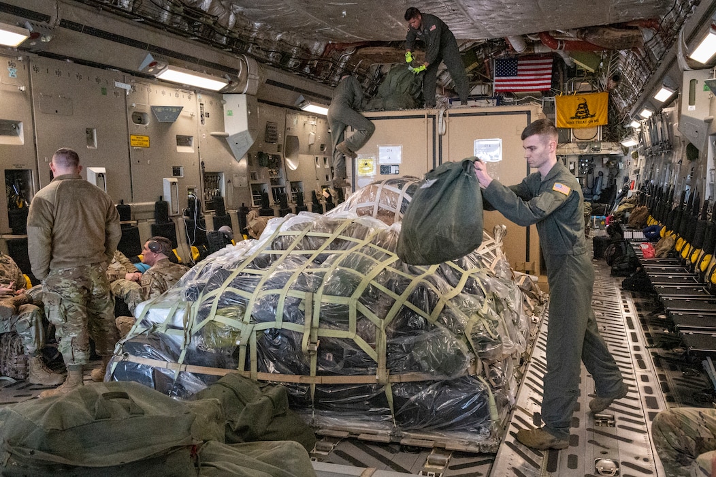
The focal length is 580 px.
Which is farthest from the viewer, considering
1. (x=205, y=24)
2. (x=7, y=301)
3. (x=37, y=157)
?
(x=205, y=24)

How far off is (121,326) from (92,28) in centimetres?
374

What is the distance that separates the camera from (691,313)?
524cm

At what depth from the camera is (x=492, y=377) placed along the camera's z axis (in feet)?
12.6

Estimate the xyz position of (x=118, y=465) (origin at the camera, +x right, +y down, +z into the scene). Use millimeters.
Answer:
(-820, 775, 1972)

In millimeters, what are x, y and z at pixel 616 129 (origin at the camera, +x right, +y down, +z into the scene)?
(10107, -4275, 22516)

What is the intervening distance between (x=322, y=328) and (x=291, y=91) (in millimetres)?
8844

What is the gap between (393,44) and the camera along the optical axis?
11883mm

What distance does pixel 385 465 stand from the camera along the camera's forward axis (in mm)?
3602

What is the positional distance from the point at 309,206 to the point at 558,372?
9923 millimetres

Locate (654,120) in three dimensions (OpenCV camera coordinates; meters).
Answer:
(6.67, -2.66, 12.95)

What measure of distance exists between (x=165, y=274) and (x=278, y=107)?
646 centimetres

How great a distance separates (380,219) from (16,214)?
409cm

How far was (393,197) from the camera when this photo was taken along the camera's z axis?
19.6 feet

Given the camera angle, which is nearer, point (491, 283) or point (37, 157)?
point (491, 283)

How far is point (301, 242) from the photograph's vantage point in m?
4.80

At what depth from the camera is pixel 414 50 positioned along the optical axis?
7.40 meters

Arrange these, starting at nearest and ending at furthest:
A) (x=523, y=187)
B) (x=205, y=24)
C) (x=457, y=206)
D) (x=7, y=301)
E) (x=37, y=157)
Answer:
(x=457, y=206)
(x=523, y=187)
(x=7, y=301)
(x=37, y=157)
(x=205, y=24)

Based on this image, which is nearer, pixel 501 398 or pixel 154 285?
pixel 501 398

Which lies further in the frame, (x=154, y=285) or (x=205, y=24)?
(x=205, y=24)

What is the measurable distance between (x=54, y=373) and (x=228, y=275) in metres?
2.48

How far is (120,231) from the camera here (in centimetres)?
581

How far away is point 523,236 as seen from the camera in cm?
736
